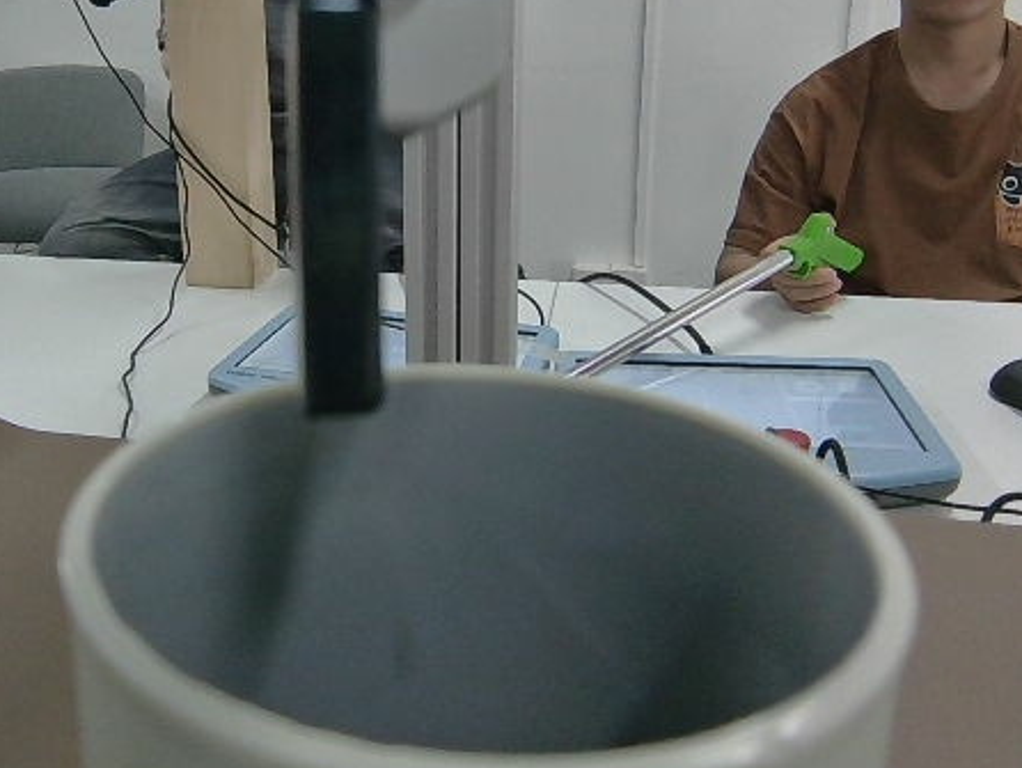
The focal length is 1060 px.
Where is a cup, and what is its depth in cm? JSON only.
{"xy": [514, 583], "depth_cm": 14.7}
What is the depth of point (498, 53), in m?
0.132
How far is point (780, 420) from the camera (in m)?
0.873
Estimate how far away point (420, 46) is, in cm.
12.4
